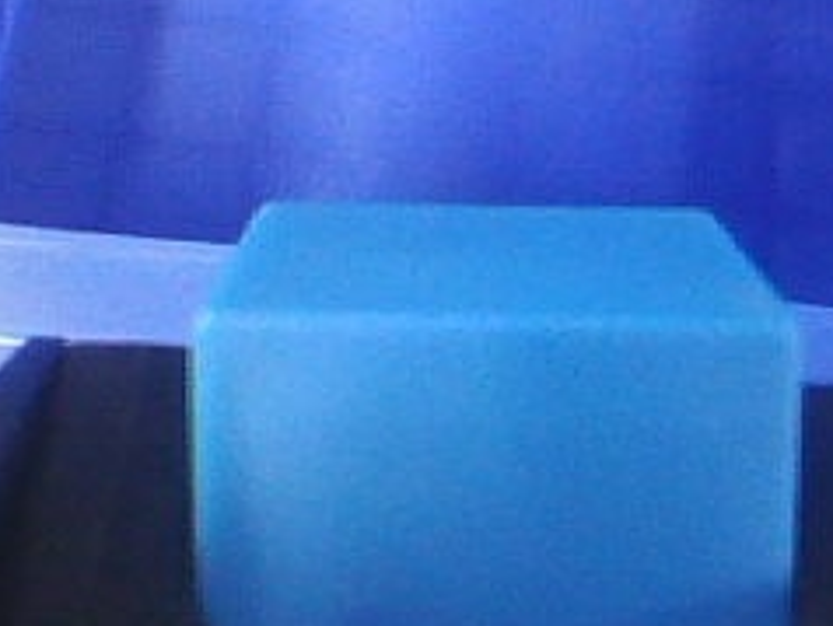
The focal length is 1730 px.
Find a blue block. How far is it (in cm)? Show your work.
Position in the image: (495, 435)
Edges: (201, 547), (792, 547)
Size in the image = 792 − 201 = 591 px
Actual size ≈ 3.3 cm
Distance = focal length × actual size ÷ size in the image = 1730 × 3.3 ÷ 591 = 9.7 cm
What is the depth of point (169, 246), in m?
0.22
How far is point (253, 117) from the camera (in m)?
0.42
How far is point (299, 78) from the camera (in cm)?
42.3
